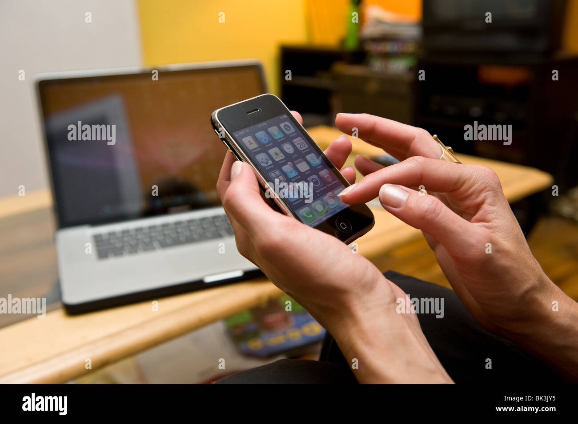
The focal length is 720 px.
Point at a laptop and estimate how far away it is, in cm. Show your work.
Position in the image: (141, 180)
Opposite edges: (130, 302), (150, 68)
Size in the image = √((150 − 130)² + (302 − 68)²) = 235 px
True size ≈ 36.8 cm
Depth = focal length × true size / size in the image = 720 × 36.8 / 235 = 112.7 cm
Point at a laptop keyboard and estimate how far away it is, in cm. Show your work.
Position in the image: (161, 236)
Opposite edges: (96, 247), (229, 225)
Size in the image = √((229 − 96)² + (247 − 225)²) = 135 px
True size ≈ 20.2 cm
Depth = focal length × true size / size in the image = 720 × 20.2 / 135 = 107.7 cm
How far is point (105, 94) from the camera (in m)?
1.142
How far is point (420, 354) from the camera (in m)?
0.682
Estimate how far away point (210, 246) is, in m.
1.056
